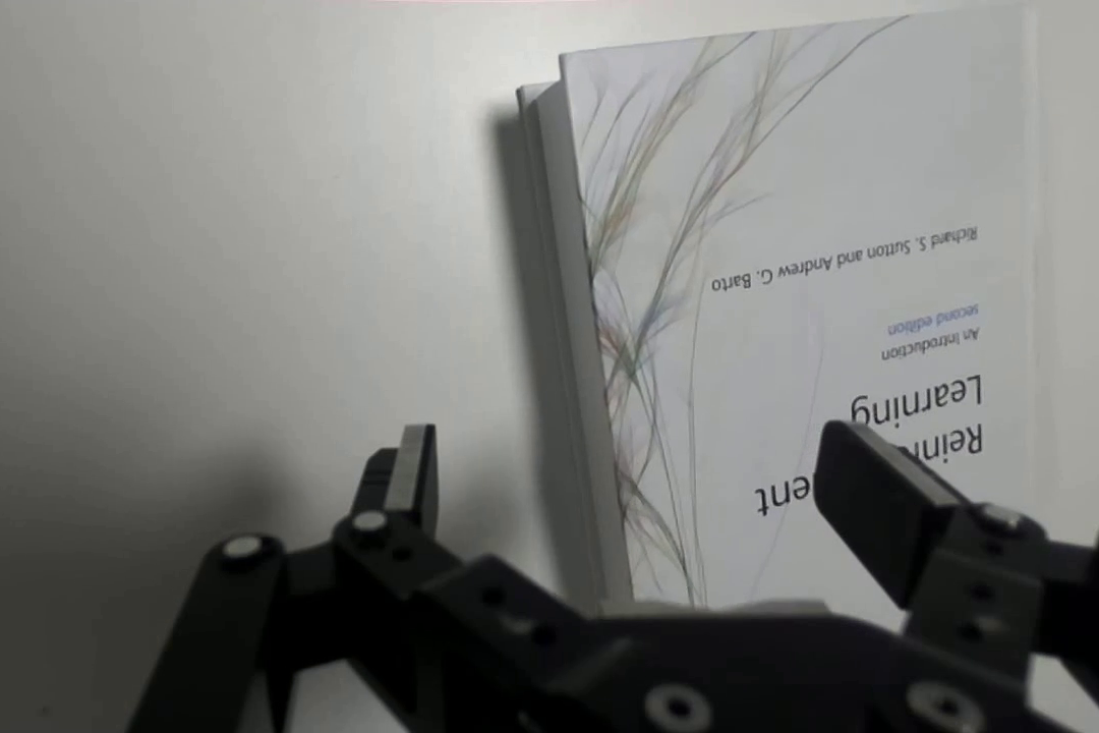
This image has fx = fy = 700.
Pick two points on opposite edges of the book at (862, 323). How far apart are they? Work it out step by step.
Real size ≈ 17.9 cm
Edges: (563, 355), (1035, 305)
Size in the image = √((1035 − 563)² + (355 − 305)²) = 475 px
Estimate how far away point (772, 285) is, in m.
0.228
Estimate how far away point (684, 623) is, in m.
0.087
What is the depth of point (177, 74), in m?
0.207
